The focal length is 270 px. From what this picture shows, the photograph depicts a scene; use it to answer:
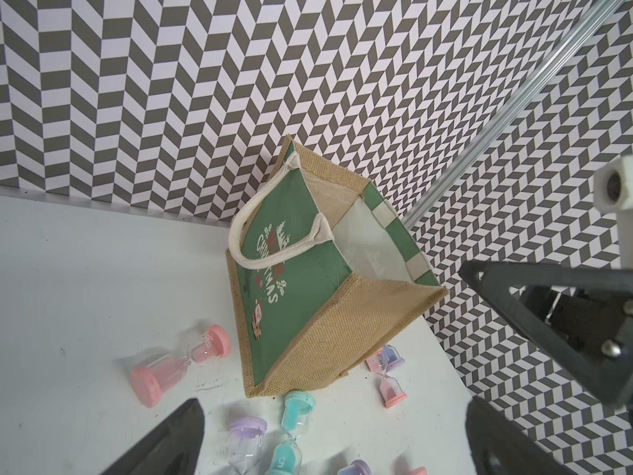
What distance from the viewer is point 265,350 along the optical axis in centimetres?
34.6

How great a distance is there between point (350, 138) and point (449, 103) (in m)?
0.24

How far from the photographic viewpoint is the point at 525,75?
2.079ft

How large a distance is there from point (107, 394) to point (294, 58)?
46.0cm

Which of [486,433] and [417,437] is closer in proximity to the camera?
[486,433]

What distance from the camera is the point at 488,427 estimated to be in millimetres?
75

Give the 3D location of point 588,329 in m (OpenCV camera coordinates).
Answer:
(0.146, 0.046, 0.142)

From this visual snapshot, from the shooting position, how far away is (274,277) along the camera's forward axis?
1.114ft

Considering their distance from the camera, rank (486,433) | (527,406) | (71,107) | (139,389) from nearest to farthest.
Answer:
(486,433), (139,389), (71,107), (527,406)

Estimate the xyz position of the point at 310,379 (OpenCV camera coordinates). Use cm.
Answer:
(-0.9, 19.0, 37.2)

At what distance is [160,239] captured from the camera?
419 millimetres

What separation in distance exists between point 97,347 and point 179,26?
36.0 cm

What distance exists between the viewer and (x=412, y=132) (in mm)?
610

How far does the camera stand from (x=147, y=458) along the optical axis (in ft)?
0.21

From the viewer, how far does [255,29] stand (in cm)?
35.2

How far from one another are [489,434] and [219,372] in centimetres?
34.5

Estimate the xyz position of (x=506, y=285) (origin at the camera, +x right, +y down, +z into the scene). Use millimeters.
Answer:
(112, 27, 157)

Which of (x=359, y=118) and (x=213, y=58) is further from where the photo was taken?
(x=359, y=118)

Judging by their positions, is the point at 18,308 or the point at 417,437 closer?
the point at 18,308

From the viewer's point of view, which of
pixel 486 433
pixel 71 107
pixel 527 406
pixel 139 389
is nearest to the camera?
pixel 486 433

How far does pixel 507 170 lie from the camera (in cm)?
68.3

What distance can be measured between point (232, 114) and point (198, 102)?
51 millimetres

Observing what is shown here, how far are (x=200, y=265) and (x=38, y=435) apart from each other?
0.24 meters
